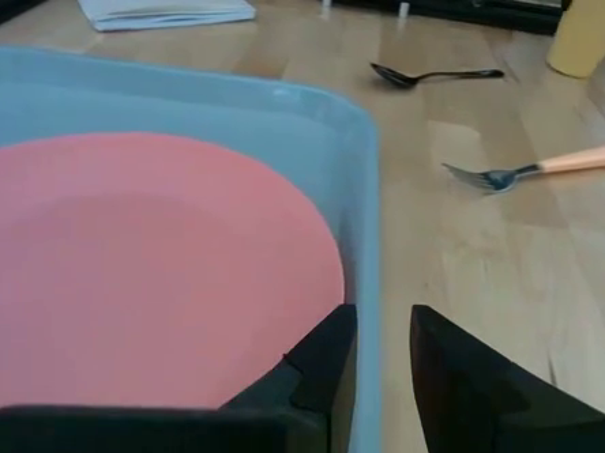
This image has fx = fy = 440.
Straight-line range from the fingertips to the tray located at (x=359, y=178): 188mm.
